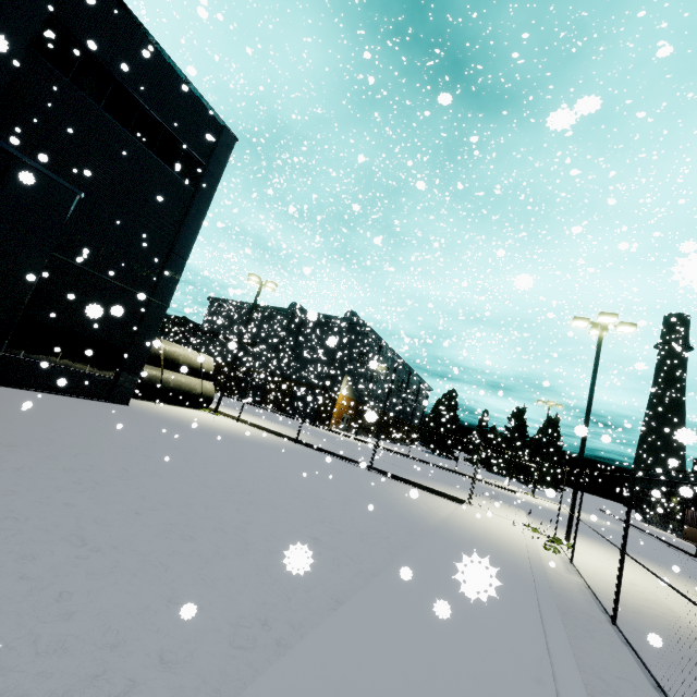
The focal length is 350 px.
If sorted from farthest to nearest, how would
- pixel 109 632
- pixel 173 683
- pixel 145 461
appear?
pixel 145 461, pixel 109 632, pixel 173 683

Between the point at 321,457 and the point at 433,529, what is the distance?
31.0ft

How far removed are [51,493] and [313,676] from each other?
16.4 ft

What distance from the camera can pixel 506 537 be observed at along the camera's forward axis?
11.8 m

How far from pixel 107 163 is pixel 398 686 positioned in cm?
1836

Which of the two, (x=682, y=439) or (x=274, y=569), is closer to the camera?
(x=682, y=439)

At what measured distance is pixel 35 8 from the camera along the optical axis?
11414mm

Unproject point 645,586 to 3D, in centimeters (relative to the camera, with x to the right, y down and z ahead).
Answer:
(975, 782, 1145)

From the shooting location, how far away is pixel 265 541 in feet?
20.0

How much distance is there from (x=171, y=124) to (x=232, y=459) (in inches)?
604

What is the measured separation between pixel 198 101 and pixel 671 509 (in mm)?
64939

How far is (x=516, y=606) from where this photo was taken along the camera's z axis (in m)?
6.21

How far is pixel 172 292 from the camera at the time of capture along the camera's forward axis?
17.4 meters

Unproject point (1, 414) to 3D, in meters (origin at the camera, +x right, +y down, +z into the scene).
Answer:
(-8.94, 1.70, 8.98)

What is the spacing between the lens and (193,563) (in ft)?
15.5

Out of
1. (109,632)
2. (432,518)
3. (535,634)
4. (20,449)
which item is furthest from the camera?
(432,518)

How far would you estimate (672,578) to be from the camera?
583 inches

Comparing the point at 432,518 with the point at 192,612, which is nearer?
the point at 192,612

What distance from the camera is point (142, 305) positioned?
53.7 ft

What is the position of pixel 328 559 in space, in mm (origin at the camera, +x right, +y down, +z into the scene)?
(-357, 3732, 6172)

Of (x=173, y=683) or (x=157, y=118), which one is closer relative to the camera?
(x=173, y=683)

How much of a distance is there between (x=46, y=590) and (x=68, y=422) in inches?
337

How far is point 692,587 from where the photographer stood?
1422 centimetres
